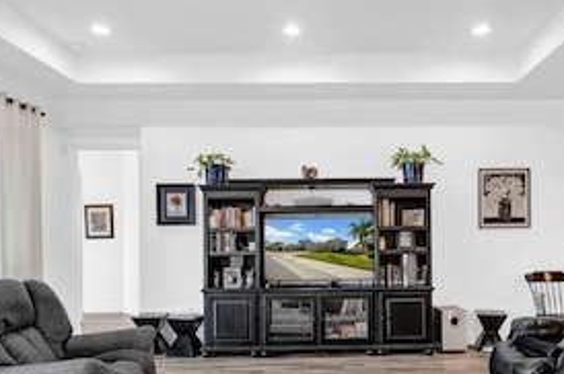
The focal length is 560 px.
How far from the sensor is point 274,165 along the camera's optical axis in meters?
6.38

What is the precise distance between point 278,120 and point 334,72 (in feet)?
3.18

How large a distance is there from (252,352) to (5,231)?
8.45 ft

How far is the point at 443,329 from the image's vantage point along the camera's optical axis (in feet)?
18.4

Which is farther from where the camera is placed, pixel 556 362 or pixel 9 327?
pixel 9 327

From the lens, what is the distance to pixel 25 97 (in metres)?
5.90

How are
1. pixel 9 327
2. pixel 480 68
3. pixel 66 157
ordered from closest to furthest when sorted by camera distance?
1. pixel 9 327
2. pixel 480 68
3. pixel 66 157

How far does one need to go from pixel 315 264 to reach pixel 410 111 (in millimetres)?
2018

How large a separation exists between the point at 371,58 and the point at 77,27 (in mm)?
2693

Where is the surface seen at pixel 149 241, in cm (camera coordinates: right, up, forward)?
(-149, -66, 651)

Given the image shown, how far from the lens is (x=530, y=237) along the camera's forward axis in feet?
19.9

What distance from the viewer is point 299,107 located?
6360 mm

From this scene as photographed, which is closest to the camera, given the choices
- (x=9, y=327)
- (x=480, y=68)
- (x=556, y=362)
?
(x=556, y=362)

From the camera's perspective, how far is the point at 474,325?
235 inches

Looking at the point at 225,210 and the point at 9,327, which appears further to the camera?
the point at 225,210

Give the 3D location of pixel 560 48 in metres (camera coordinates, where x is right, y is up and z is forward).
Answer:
(2.30, 1.12, 4.52)

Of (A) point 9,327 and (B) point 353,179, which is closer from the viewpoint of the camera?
(A) point 9,327

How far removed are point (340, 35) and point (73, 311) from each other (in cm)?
416

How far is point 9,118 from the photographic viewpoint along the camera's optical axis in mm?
5408

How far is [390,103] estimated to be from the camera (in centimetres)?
629

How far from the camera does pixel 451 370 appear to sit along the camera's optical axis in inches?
189

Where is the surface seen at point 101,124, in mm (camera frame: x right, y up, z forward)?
(-1962, 652, 6535)

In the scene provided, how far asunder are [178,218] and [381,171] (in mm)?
2386
